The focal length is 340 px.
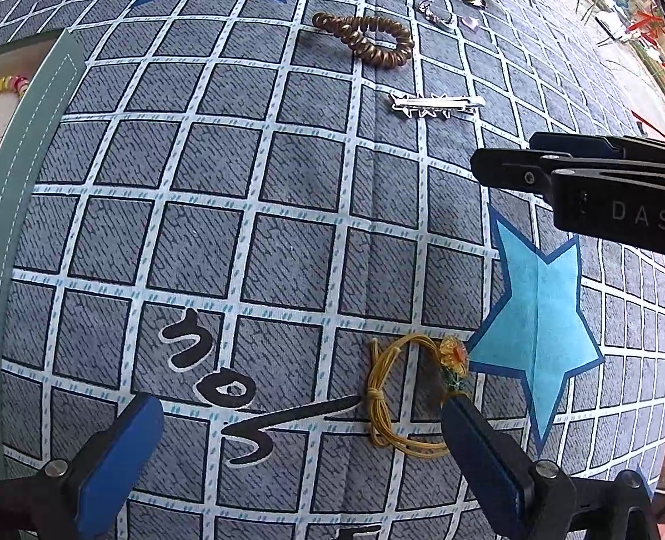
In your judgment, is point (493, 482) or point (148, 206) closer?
point (493, 482)

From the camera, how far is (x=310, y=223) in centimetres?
14.5

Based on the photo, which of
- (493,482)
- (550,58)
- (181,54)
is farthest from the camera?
(550,58)

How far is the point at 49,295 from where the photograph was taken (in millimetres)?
111

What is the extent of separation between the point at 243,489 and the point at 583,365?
20.7 centimetres

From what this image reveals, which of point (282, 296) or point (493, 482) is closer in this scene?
point (493, 482)

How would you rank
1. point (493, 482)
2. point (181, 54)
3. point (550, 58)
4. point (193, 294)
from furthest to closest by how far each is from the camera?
point (550, 58), point (181, 54), point (193, 294), point (493, 482)

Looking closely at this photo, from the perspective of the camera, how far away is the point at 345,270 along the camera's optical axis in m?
0.14

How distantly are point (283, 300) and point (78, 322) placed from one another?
0.09 m

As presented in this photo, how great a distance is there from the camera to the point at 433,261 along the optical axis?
156 mm

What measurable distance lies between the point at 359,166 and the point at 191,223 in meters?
0.08

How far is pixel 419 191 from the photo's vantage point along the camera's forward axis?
0.16 metres

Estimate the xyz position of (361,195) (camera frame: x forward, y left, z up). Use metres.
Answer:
(0.154, -0.013, 0.034)

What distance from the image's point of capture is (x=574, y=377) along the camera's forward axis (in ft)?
0.55

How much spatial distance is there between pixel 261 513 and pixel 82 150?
186mm

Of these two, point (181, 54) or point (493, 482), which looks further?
point (181, 54)

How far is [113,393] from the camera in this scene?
11.0 centimetres

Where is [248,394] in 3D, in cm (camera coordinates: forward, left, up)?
(12.4, 3.2, -4.8)

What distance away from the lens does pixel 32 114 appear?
0.10m

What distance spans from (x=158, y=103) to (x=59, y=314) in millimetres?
111

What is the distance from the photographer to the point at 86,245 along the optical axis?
0.12m

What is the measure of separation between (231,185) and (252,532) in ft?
0.49

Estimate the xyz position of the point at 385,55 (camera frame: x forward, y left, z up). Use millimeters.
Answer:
(169, -33, 125)
